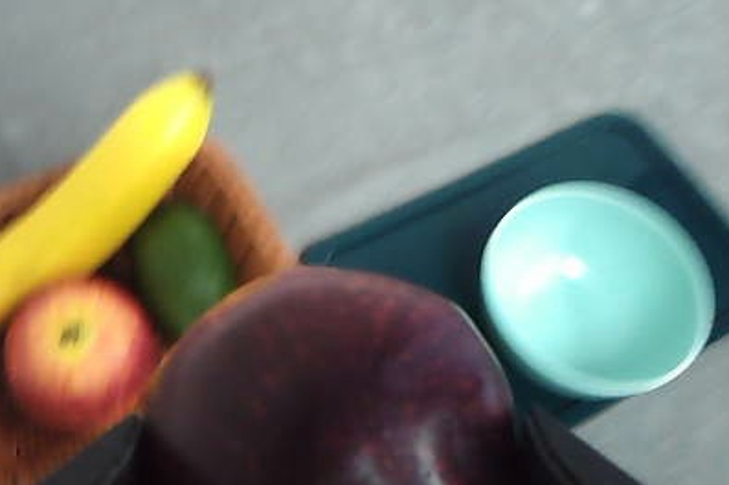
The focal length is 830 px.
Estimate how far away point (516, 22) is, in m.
0.60
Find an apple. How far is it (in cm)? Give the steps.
Pixel: (81, 349)
Opposite edges: (9, 390), (147, 321)
Size in pixels = sqrt((147 - 9)^2 + (390 - 321)^2) = 154 px
Real size: about 6.8 cm
Depth = focal length * real size / size in pixels = 830 * 6.8 / 154 = 36.6 cm
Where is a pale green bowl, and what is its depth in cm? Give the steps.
Pixel: (595, 285)
Opposite edges: (597, 182), (597, 397)
Size in pixels = 397 - 182 = 215 px
Real size: about 12.3 cm
Depth = focal length * real size / size in pixels = 830 * 12.3 / 215 = 47.5 cm
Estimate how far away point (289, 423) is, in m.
0.10
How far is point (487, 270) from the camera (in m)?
0.44
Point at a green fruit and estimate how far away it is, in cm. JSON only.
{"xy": [184, 272], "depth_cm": 41.0}
